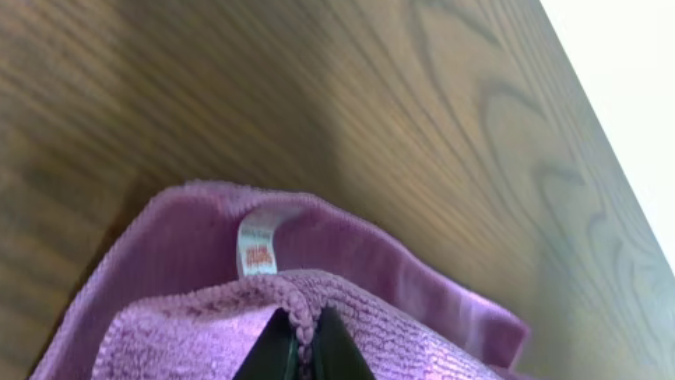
Quick one: depth of the point at (227, 125)?
roughly 6.8 inches
Quick one: depth of the point at (14, 111)?
roughly 4.9 inches
Quick one: depth of the point at (635, 362)?
roughly 24.4 inches
Quick one: depth of the point at (601, 151)?
roughly 18.2 inches
Quick one: depth of the point at (534, 42)?
roughly 13.5 inches
Quick one: depth of the point at (252, 136)?
roughly 7.1 inches
What's the distance to the point at (345, 77) from the camera position?
roughly 8.4 inches
